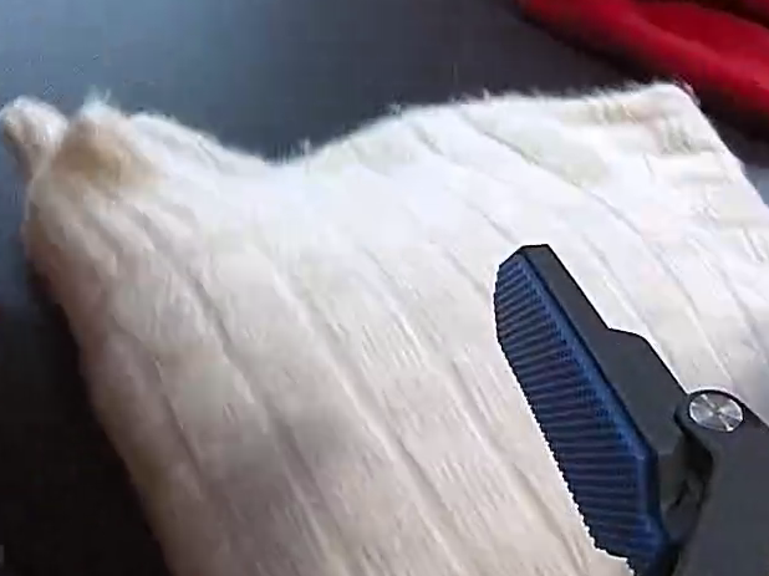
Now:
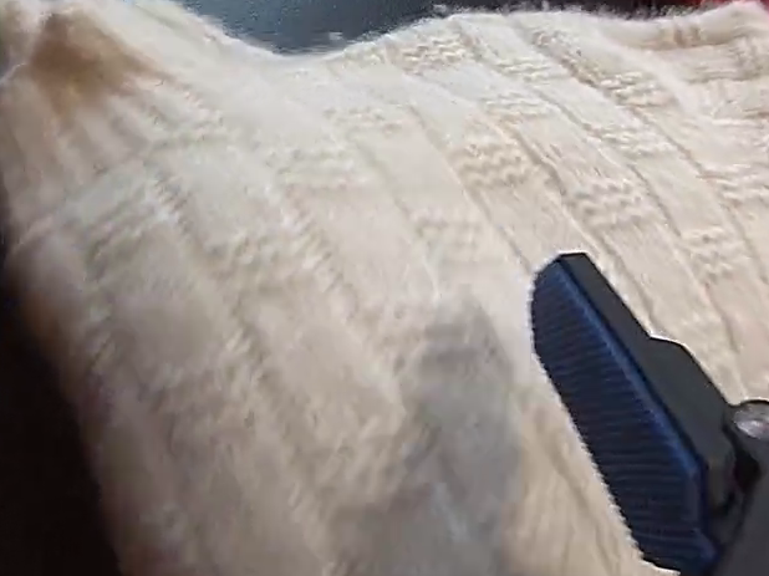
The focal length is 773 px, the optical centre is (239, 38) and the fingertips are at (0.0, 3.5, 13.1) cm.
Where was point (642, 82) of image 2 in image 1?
[580, 157]
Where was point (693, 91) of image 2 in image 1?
[624, 162]
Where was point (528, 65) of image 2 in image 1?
[480, 152]
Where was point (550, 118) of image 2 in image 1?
[506, 197]
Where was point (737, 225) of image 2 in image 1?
[672, 274]
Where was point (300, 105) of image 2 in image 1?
[294, 208]
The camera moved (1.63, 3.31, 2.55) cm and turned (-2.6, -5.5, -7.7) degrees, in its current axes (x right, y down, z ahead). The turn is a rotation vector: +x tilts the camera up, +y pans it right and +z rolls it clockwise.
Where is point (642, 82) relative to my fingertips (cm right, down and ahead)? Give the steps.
Same point in image 1: (580, 157)
Lens distortion: too large to triangulate
Depth: about 19.4 cm
Right of the camera: about 11.2 cm
Down from the camera: about 1.2 cm
From the fingertips = (right, down, depth) - fingertips = (11.2, 1.2, 19.4) - (0.0, 3.5, 13.1) = (11.2, -2.3, 6.3) cm
Between the fingers? no
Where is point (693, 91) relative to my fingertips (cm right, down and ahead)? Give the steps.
Same point in image 1: (624, 162)
Lens distortion: too large to triangulate
Depth: about 19.4 cm
Right of the camera: about 13.0 cm
Down from the camera: about 1.5 cm
From the fingertips = (right, down, depth) - fingertips = (13.0, 1.5, 19.4) - (0.0, 3.5, 13.1) = (13.0, -2.0, 6.3) cm
Between the fingers? no
